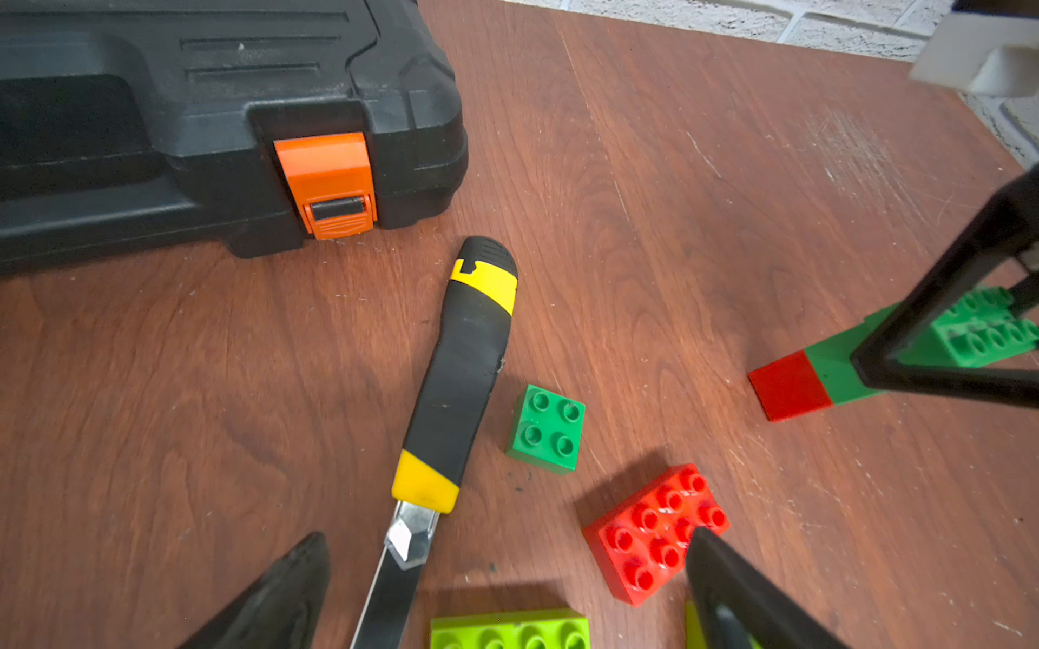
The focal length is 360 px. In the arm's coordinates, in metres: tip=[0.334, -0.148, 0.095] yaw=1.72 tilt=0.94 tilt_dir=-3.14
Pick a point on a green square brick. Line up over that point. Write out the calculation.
Green square brick: pixel (550, 415)
Going straight down, the gripper lands at: (476, 534)
Offset right in the picture ≈ 0.033 m
Offset up in the picture ≈ 0.049 m
Picture right, in the arm's axes = (cos(yaw), sin(yaw)) = (cos(1.72), sin(1.72)) = (-0.149, 0.989)
Picture up, in the arm's axes = (-sin(yaw), cos(yaw)) = (-0.989, -0.149)
Move = offset right × picture right + offset up × picture up = 0.033 × (-0.149, 0.989) + 0.049 × (-0.989, -0.149) = (-0.053, 0.025) m
New position = tip + move = (0.334, -0.148) + (-0.053, 0.025) = (0.281, -0.123) m
Length of the move = √((-0.053)² + 0.025²) = 0.059 m
Already lined up (within 0.02 m)? 0.059 ≥ 0.02, so no
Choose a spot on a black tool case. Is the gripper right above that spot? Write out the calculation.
Black tool case: pixel (153, 95)
Going straight down, the gripper lands at: (476, 534)
Offset right in the picture ≈ -0.133 m
Offset up in the picture ≈ 0.136 m
Picture right, in the arm's axes = (cos(yaw), sin(yaw)) = (cos(1.72), sin(1.72)) = (-0.149, 0.989)
Picture up, in the arm's axes = (-sin(yaw), cos(yaw)) = (-0.989, -0.149)
Move = offset right × picture right + offset up × picture up = -0.133 × (-0.149, 0.989) + 0.136 × (-0.989, -0.149) = (-0.115, -0.152) m
New position = tip + move = (0.334, -0.148) + (-0.115, -0.152) = (0.219, -0.300) m
Length of the move = √((-0.115)² + (-0.152)²) = 0.191 m
Lined up (within 0.02 m)? 0.191 ≥ 0.02, so no
